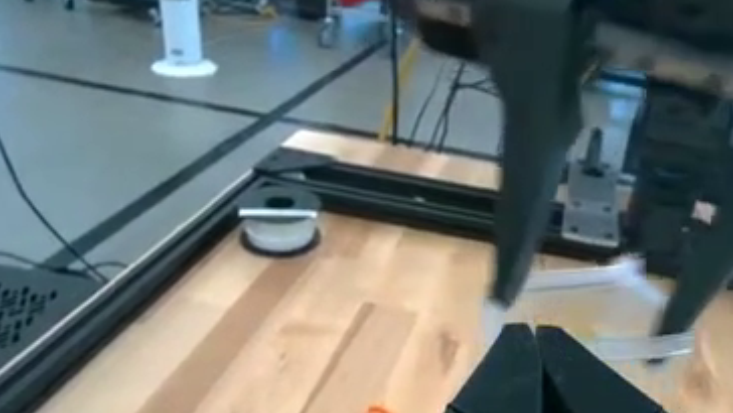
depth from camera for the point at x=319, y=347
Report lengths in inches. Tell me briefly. The point at x=319, y=347 appears at a camera distance of 17.9 in.
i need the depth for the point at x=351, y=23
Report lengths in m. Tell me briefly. The camera sees the point at x=351, y=23 at a depth of 4.318 m.
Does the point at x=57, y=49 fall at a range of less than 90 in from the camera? no
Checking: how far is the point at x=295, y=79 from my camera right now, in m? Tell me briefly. The estimated depth of the point at x=295, y=79 from the camera is 3.561 m.
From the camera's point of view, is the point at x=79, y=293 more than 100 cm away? no
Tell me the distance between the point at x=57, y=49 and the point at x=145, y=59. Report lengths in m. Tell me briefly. The straight-line distance between the point at x=57, y=49 and the point at x=145, y=59 is 0.466 m.
